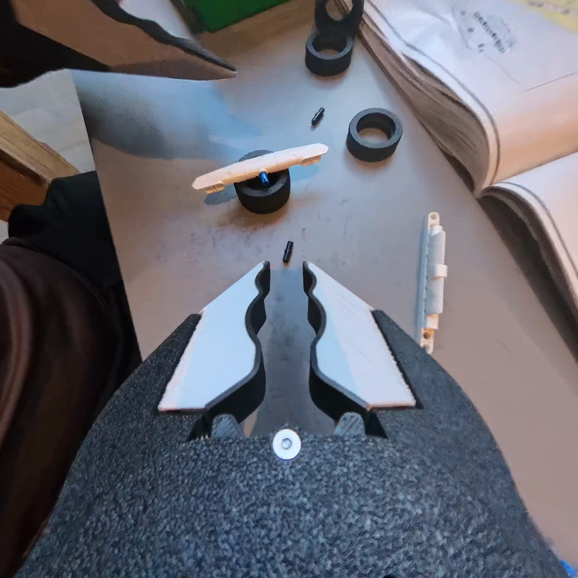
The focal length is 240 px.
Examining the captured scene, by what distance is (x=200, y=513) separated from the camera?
0.04m

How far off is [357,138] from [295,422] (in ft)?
0.70

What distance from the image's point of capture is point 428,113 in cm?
19.9

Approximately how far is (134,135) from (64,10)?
122 millimetres

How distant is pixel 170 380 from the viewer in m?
0.07

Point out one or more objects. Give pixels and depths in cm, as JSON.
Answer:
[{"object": "table", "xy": [344, 219], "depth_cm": 19.1}, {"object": "black pin", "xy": [287, 251], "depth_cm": 18.2}, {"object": "black tyre", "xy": [262, 200], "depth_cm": 17.9}]

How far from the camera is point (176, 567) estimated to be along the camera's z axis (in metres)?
0.04

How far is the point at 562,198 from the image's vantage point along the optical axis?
156mm

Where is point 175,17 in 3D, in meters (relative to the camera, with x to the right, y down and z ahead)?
(-0.124, -0.297, 0.264)

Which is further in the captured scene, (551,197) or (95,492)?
(551,197)

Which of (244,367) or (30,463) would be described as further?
(30,463)

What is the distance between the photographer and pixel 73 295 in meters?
0.25

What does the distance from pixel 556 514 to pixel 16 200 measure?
42.95 inches

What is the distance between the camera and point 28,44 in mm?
121

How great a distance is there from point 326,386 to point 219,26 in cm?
35.9

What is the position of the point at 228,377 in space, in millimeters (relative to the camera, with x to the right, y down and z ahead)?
(-17, 25, 70)

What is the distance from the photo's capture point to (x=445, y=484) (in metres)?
0.05

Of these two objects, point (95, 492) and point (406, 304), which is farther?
point (406, 304)
